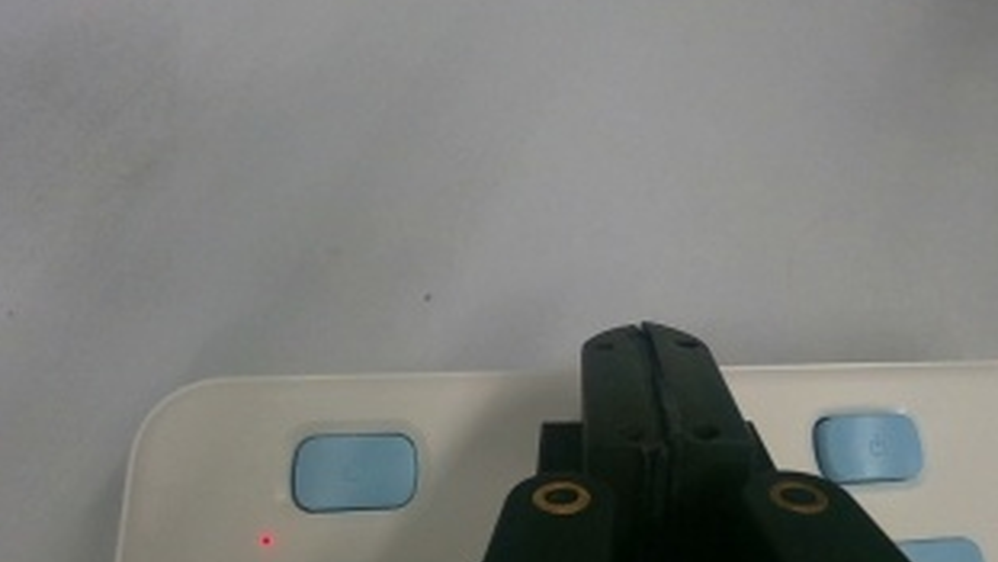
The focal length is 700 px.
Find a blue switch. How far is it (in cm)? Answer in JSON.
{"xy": [871, 451], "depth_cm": 12.0}
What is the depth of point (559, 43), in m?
0.176
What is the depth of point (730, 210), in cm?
16.7
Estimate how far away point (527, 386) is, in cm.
11.6
